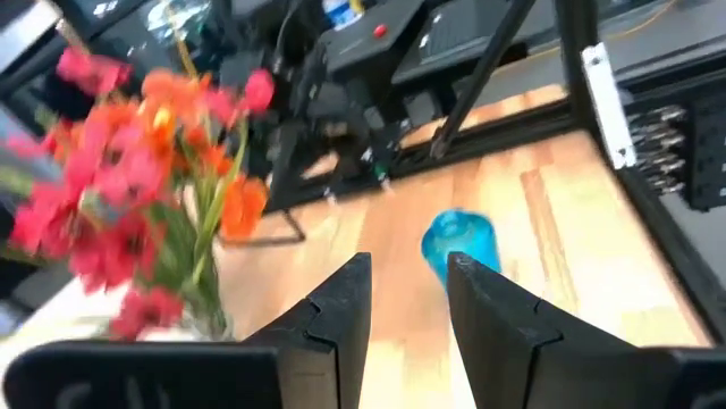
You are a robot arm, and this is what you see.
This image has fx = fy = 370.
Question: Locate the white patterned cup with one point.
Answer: I'd need a view that shows the white patterned cup, and this one doesn't.

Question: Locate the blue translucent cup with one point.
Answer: column 459, row 241

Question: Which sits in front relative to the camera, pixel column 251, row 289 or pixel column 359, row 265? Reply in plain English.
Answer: Comparing pixel column 251, row 289 with pixel column 359, row 265, the nearer to the camera is pixel column 359, row 265.

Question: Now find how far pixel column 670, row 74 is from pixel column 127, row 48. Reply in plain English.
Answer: From pixel column 127, row 48 to pixel column 670, row 74 it is 429.3 cm.

